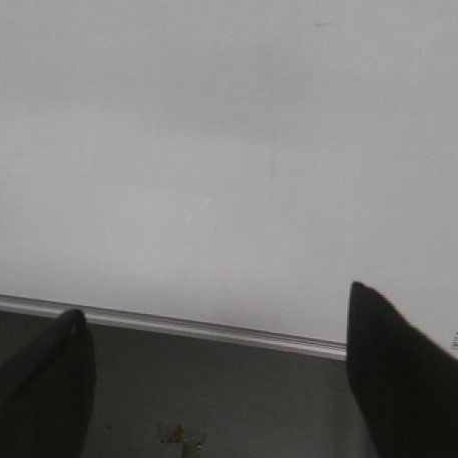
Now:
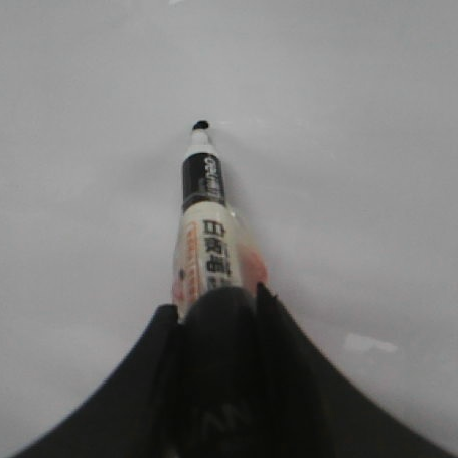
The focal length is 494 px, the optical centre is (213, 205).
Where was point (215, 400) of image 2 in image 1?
on the gripper
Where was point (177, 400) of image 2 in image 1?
on the gripper
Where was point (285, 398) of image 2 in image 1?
on the gripper
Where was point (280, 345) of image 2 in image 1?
on the gripper
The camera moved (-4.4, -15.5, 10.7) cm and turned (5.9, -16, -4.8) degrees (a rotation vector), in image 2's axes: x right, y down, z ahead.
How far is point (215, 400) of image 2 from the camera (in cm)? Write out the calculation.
In image 1: it moves with the camera, so can't triangulate
Estimated depth ≈ 7.8 cm
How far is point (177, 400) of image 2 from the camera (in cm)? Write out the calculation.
In image 1: it moves with the camera, so can't triangulate
Estimated depth ≈ 7.8 cm
